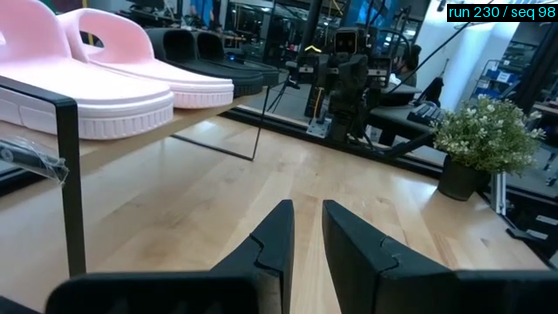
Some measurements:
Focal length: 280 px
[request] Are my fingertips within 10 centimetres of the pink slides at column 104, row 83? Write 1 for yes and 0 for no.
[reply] 0
